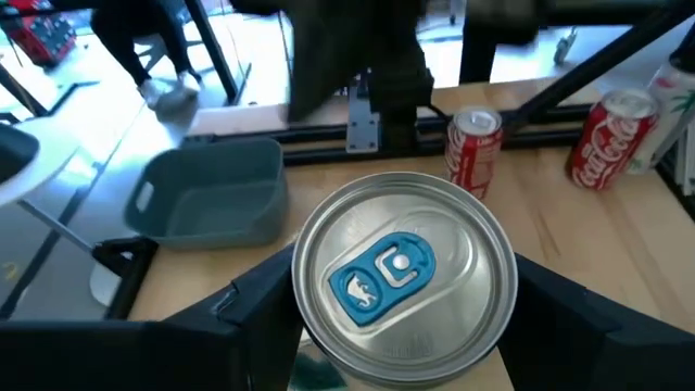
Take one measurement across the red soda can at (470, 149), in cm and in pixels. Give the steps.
True size ≈ 5.9 cm
Opposite edges: (447, 143), (495, 157)
Size in the image = sqrt((495 - 447)^2 + (157 - 143)^2) = 50 px
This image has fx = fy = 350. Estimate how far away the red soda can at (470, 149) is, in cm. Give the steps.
Distance = focal length * true size / size in the image = 350 * 5.9 / 50 = 41.3 cm
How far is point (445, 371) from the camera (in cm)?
7.2
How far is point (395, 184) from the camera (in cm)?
9.4
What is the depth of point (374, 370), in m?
0.07
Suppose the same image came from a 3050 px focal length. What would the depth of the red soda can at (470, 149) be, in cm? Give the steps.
Distance = focal length * true size / size in the image = 3050 * 5.9 / 50 = 359.9 cm
